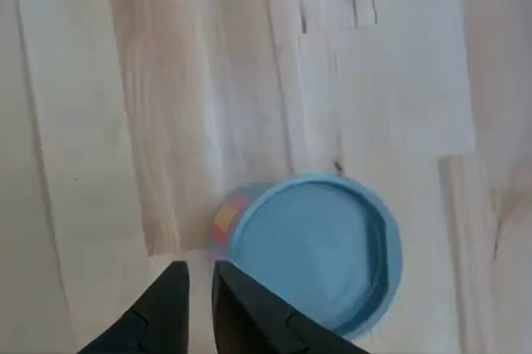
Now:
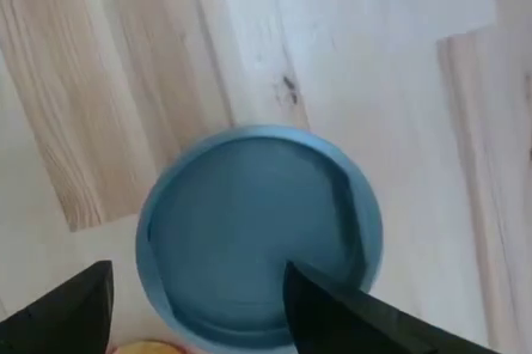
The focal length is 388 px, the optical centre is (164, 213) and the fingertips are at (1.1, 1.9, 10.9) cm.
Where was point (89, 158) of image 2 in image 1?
[176, 195]
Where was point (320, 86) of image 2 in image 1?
[360, 172]
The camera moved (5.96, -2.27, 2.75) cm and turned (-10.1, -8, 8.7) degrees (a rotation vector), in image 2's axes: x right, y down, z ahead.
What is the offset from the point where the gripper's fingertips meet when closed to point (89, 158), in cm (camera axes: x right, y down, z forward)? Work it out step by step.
Same point in image 1: (176, 195)
Lens distortion: small
With the camera's turn undone = (176, 195) rotated by (10.1, 8, -8.7) degrees = (223, 119)
Disparity in x = 223 − 89 = 134 px
Pixels from centre = 223 − 164 = 59 px
Depth = (focal length × move right − pixels from centre × move ahead) / disparity = (388 × 5.96 − 59 × 2.75) / 134 = (2312.48 − 162.25) / 134 = 2150.23 / 134 = 16.0 cm
Right of the camera = (x − centre x) × depth / focal length = (89 − 164) × 16.0 / 388 = -3.1 cm
Down from the camera = (y − centre y) × depth / focal length = (158 − 213) × 16.0 / 388 = -2.3 cm
From the fingertips = (right, down, depth) − fingertips = (-3.1, -2.3, 16.0) − (1.1, 1.9, 10.9) = (-4.2, -4.2, 5.1) cm
Is that point where the fingertips would close? no
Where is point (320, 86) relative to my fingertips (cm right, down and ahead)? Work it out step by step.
Same point in image 1: (360, 172)
Lens distortion: small
With the camera's turn undone = (360, 172) rotated by (10.1, 8, -8.7) degrees = (429, 56)
Disparity in x = 429 − 320 = 109 px
Pixels from centre = 429 − 164 = 265 px
Depth = (focal length × move right − pixels from centre × move ahead) / disparity = (388 × 5.96 − 265 × 2.75) / 109 = (2312.48 − 728.75) / 109 = 1583.73 / 109 = 14.5 cm
Right of the camera = (x − centre x) × depth / focal length = (320 − 164) × 14.5 / 388 = 5.8 cm
Down from the camera = (y − centre y) × depth / focal length = (86 − 213) × 14.5 / 388 = -4.7 cm
From the fingertips = (right, down, depth) − fingertips = (5.8, -4.7, 14.5) − (1.1, 1.9, 10.9) = (4.7, -6.6, 3.6) cm
Is that point where the fingertips would close? no
